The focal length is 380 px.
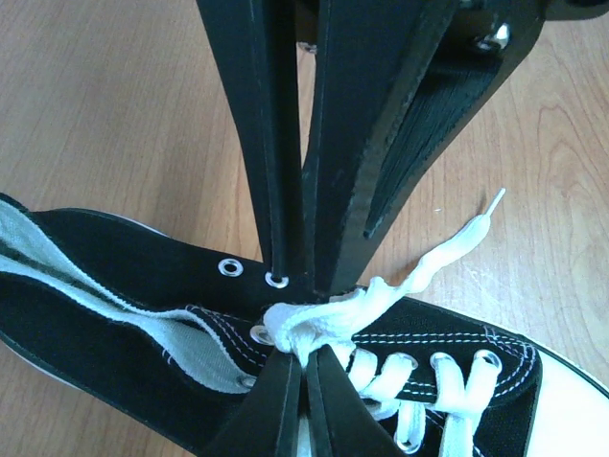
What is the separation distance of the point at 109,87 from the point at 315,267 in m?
0.186

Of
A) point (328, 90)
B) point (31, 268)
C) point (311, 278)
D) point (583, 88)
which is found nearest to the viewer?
point (328, 90)

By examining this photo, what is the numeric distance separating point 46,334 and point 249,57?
0.375 ft

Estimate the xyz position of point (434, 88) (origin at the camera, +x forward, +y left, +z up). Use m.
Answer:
(0.090, -0.031, 0.033)

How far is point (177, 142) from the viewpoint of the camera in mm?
196

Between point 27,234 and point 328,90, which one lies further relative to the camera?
point 27,234

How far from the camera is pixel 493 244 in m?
0.198

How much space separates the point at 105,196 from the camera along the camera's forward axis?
7.07 inches

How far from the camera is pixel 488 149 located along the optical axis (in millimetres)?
222

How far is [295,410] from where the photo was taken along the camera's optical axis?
6.9 cm

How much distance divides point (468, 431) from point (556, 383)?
3.9cm

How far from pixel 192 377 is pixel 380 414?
0.196 feet

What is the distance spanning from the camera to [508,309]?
18.5cm

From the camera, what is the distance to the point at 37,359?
126mm

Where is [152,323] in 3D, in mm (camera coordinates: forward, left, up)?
(115, 47, -29)

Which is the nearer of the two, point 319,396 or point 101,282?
point 319,396

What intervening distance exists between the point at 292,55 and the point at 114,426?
0.151 metres

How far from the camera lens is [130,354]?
0.383ft

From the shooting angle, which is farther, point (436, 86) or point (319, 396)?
point (436, 86)

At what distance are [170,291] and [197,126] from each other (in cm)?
10.9

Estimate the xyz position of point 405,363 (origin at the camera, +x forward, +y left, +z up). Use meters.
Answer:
(0.123, -0.033, -0.044)

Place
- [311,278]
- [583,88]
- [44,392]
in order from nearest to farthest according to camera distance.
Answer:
[311,278] < [44,392] < [583,88]

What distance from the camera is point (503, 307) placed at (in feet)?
0.608
